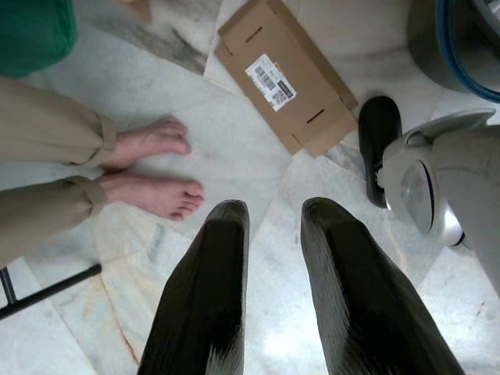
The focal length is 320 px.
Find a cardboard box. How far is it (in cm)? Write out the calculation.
Position in the image: (285, 74)
Edges: (252, 103), (320, 51)
Size in the image = sqrt((320 - 252)^2 + (103 - 51)^2) = 86 px
Physical size: about 15.2 cm
Distance from the camera = focal length * physical size / size in the image = 320 * 15.2 / 86 = 56.6 cm
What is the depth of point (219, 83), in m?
0.625
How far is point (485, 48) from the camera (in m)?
0.303
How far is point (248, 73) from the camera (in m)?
0.592
